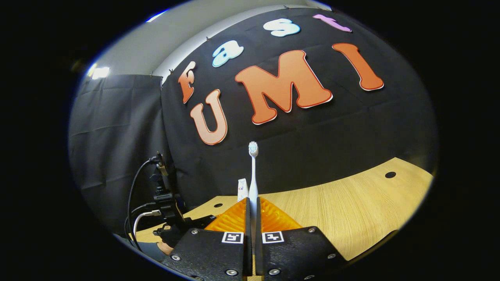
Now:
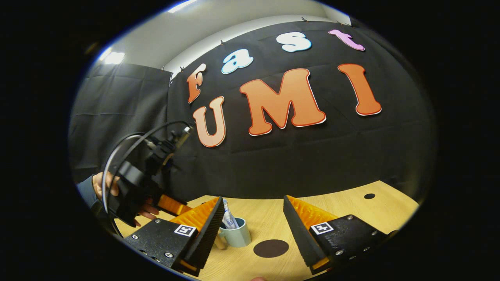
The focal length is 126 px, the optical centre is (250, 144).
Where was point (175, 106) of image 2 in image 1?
[170, 108]
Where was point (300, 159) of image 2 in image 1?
[313, 143]
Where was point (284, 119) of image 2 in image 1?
[289, 102]
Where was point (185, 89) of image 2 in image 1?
[177, 89]
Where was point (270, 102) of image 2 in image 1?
[270, 86]
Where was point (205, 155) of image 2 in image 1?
[209, 153]
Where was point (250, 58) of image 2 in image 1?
[241, 48]
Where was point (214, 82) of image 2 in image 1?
[206, 77]
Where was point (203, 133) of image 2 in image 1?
[203, 131]
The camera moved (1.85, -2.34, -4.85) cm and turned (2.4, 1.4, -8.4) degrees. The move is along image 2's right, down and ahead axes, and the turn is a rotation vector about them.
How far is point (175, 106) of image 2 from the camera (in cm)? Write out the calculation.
Same point in image 1: (170, 108)
Lens distortion: too large to triangulate
Depth ~ 87.1 cm
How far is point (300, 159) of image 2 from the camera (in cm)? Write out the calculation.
Same point in image 1: (313, 143)
Lens distortion: too large to triangulate
Depth ~ 50.0 cm
